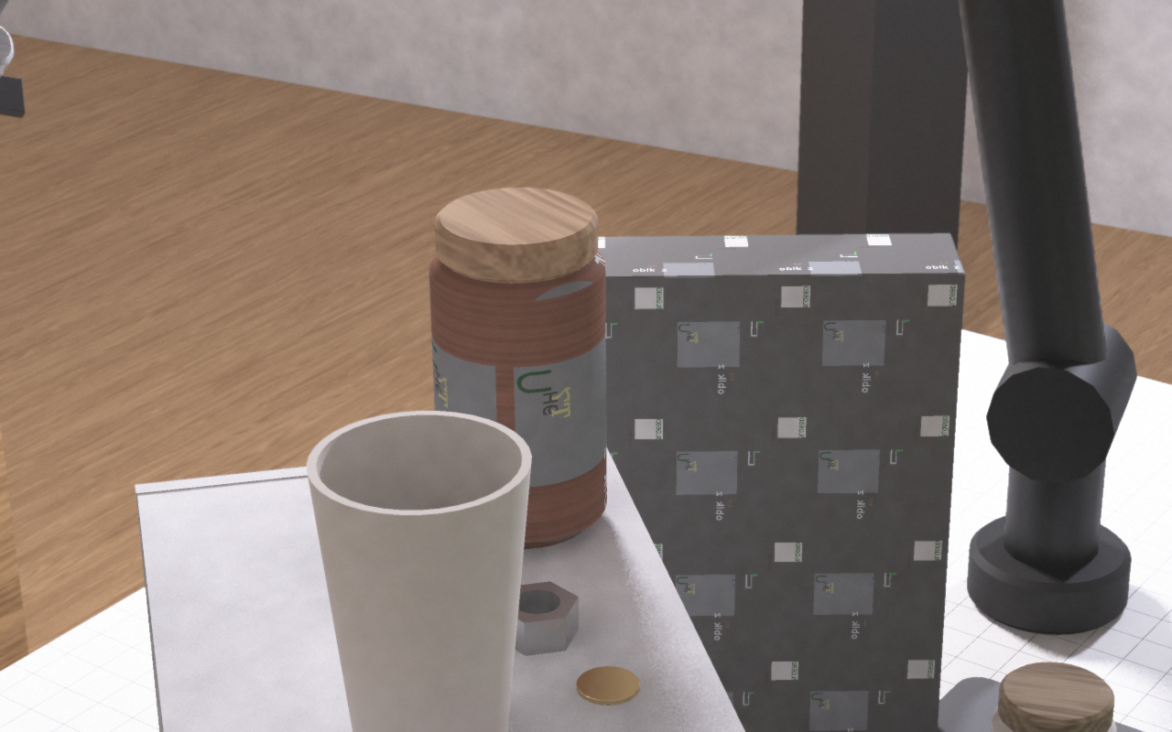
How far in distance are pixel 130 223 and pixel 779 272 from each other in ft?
10.48

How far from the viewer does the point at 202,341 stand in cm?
385.1

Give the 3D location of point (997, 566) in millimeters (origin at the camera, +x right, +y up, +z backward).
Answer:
(243, -119, -1475)

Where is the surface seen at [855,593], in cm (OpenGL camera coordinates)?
(14.0, -11.8, -129.9)

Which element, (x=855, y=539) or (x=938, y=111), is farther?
(x=938, y=111)

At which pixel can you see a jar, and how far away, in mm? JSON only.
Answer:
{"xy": [527, 341], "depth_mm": 896}

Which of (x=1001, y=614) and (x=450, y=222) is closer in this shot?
(x=450, y=222)

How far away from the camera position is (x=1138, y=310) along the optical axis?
3924 millimetres

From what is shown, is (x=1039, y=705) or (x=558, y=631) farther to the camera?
(x=1039, y=705)

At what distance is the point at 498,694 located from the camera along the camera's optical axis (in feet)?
2.60

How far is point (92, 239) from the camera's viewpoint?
4.23m

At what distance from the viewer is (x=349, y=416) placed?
3.61 meters

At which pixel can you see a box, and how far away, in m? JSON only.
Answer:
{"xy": [796, 459], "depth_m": 1.265}

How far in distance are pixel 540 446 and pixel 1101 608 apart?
2.126 ft

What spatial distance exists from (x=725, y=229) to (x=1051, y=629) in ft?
9.20

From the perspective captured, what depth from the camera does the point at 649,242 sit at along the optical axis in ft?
4.14

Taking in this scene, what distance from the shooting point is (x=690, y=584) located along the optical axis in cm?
129.6

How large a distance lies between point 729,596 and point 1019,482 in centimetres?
24.7

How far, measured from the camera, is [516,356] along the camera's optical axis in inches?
35.36
